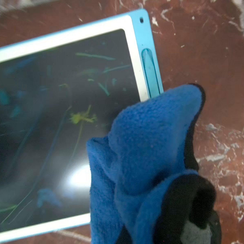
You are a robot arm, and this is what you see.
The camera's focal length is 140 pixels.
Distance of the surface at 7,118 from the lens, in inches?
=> In camera coordinates, the surface at 7,118 has a depth of 6.7 in.
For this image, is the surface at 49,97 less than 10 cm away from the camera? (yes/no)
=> No
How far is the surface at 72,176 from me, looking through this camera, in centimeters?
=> Seen from the camera, the surface at 72,176 lies at a depth of 16.7 cm.
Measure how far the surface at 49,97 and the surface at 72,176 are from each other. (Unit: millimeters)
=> The surface at 49,97 and the surface at 72,176 are 83 mm apart.
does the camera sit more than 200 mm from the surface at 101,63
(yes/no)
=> No
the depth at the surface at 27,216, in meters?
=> Measured from the camera, the surface at 27,216 is 0.186 m away.
